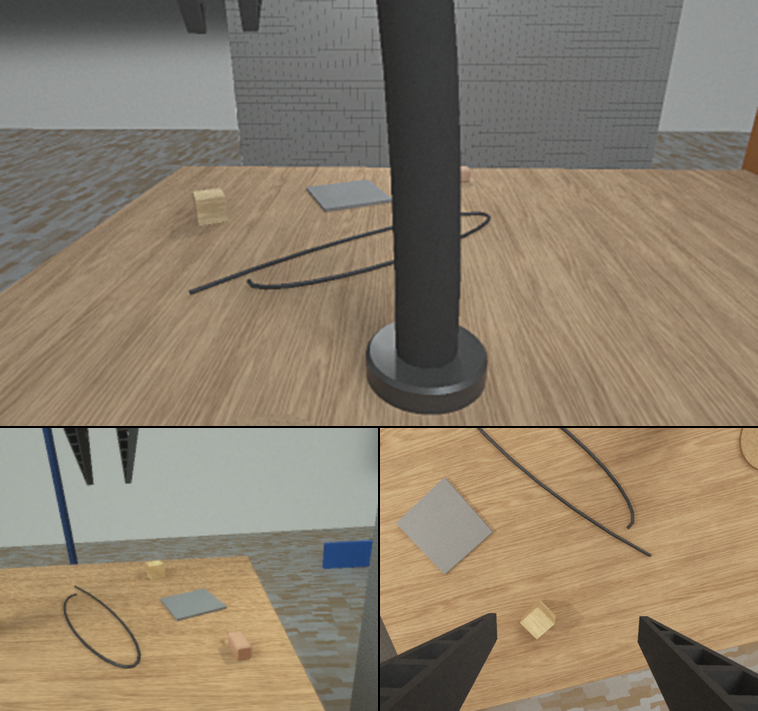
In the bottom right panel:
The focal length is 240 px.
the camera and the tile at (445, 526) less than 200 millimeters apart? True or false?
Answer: false
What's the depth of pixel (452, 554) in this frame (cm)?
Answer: 37.0
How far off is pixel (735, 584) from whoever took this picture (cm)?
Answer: 38.6
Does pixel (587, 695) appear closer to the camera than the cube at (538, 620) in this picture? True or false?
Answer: false
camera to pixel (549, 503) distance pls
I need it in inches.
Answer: 14.2
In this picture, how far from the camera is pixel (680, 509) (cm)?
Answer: 36.4
